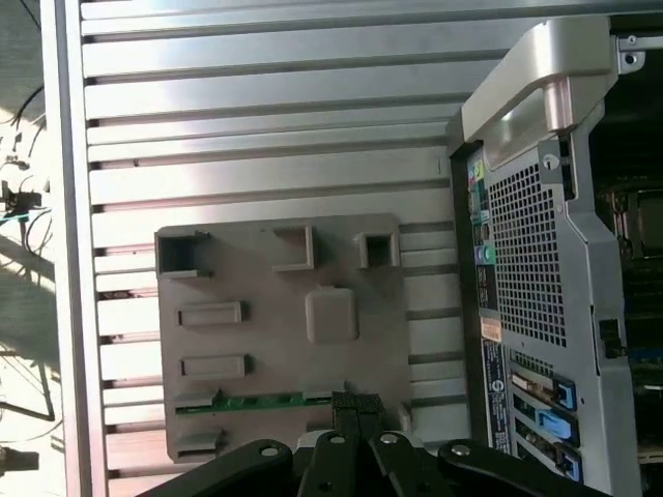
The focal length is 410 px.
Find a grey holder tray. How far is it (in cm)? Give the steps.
Position in the image: (250, 268)
Edges: (161, 344), (410, 330)
Size in the image = sqrt((410 - 161)**2 + (344 - 330)**2) = 249 px
Real size ~ 21.9 cm
Distance from the camera = focal length * real size / size in the image = 410 * 21.9 / 249 = 36.1 cm
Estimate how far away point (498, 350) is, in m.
0.34
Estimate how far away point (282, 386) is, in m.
0.36
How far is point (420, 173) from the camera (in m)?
0.38
